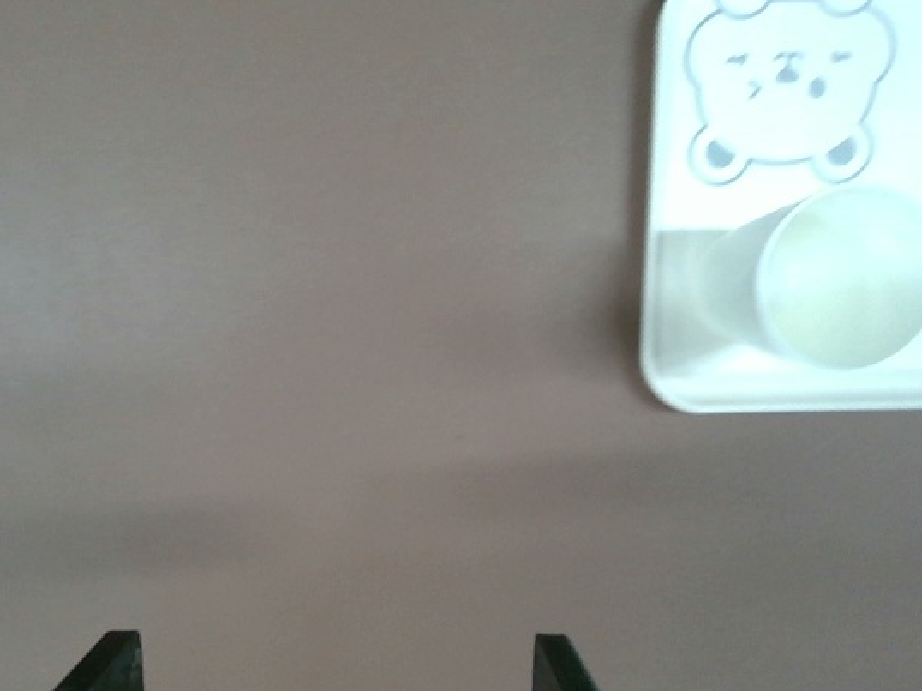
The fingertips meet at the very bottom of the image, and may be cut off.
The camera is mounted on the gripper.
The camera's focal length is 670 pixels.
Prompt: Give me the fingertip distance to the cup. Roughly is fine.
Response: 13 in.

